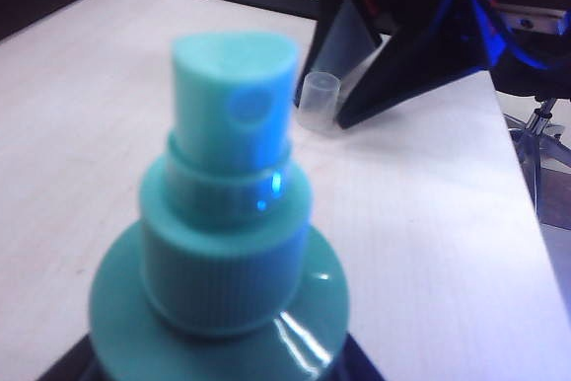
The straight-line distance between the gripper tips and the sprayer located at (220,311) is 0.03 meters.
